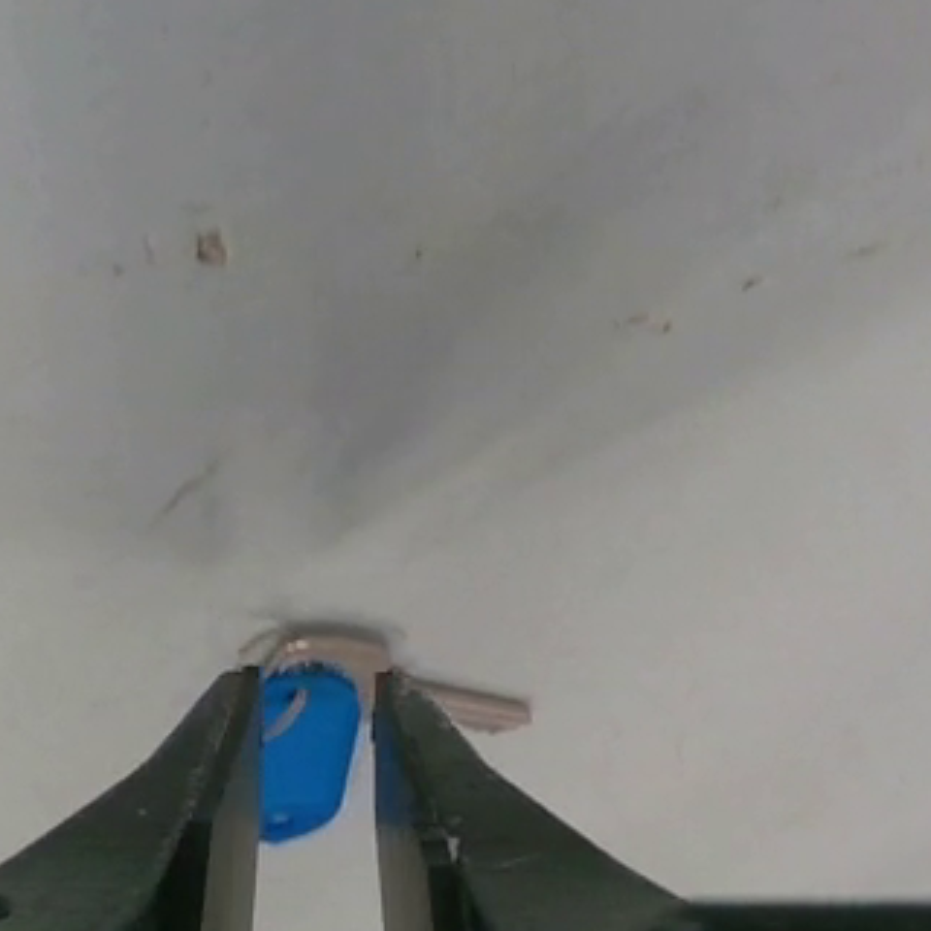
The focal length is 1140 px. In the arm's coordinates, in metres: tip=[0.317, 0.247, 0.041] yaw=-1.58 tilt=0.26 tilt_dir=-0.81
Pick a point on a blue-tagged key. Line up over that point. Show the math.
Blue-tagged key: at (306, 702)
Where the gripper would land: (284, 560)
Offset right in the picture ≈ 0.002 m
Offset up in the picture ≈ -0.030 m
Picture right, in the arm's axes = (cos(yaw), sin(yaw)) = (cos(-1.58), sin(-1.58)) = (-0.009, -1.000)
Picture up, in the arm's axes = (-sin(yaw), cos(yaw)) = (1.000, -0.009)
Move = offset right · picture right + offset up · picture up = 0.002 · (-0.009, -1.000) + (-0.030) · (1.000, -0.009) = (-0.030, -0.002) m
New position = tip + move = (0.317, 0.247) + (-0.030, -0.002) = (0.287, 0.245) m
Distance to move = √((-0.030)² + (-0.002)²) = 0.030 m
Already lined up (within 0.02 m)? 0.030 ≥ 0.02, so no
